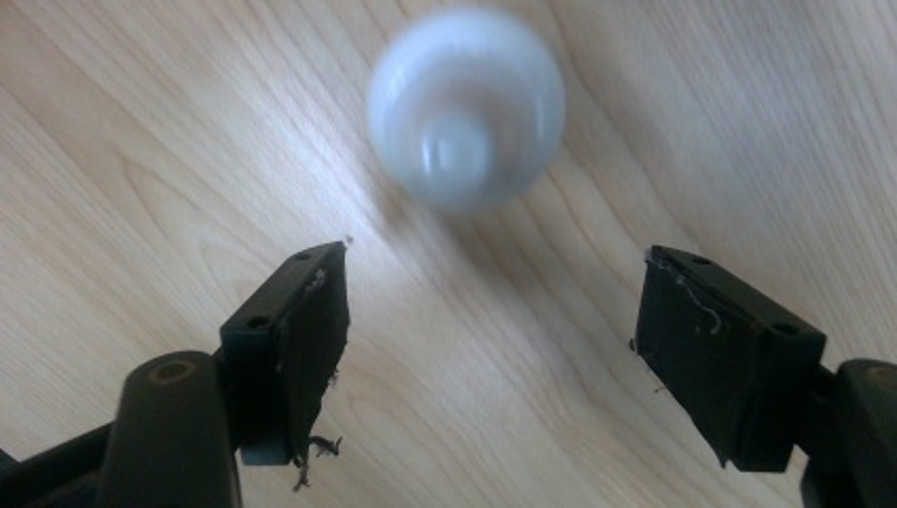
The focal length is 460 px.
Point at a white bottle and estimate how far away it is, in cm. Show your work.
Location: (466, 94)
Opposite edges: (369, 109), (563, 109)
Size in pixels = 563 − 369 = 194 px
Real size ≈ 4.9 cm
Distance from the camera = focal length × real size / size in pixels = 460 × 4.9 / 194 = 11.6 cm
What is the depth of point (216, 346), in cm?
14.8
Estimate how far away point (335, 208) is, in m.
0.13
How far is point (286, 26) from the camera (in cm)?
11.2
